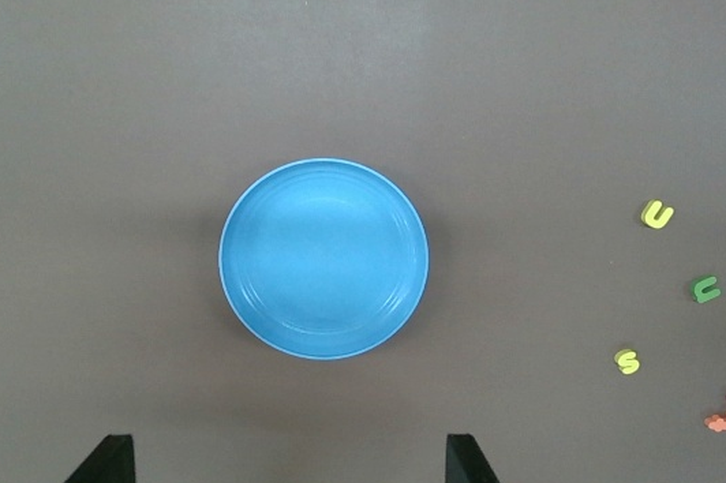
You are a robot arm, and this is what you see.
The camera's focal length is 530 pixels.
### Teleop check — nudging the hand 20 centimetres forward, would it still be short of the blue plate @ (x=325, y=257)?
yes

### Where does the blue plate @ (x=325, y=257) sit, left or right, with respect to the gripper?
right

